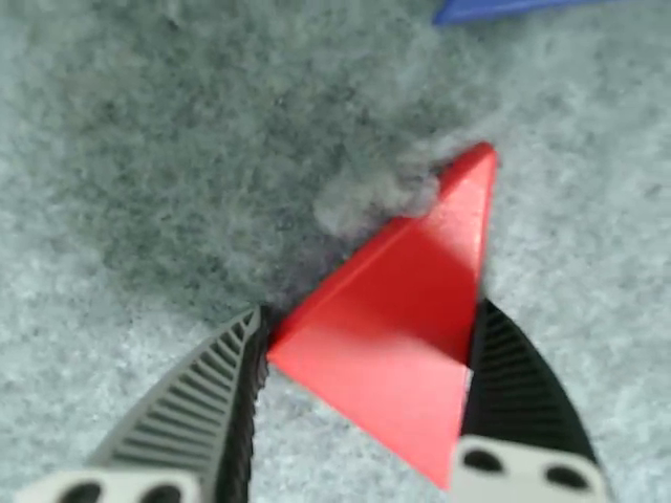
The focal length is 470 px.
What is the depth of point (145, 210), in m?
0.11
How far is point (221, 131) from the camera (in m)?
0.10
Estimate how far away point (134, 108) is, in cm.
10.0
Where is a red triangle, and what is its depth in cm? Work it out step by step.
Position in the image: (375, 343)
Edges: (311, 294), (473, 316)
Span in pixels = √((473 − 311)² + (316 − 294)²) = 163 px
Actual span ≈ 4.0 cm
Depth = focal length × actual span / span in pixels = 470 × 4.0 / 163 = 11.5 cm
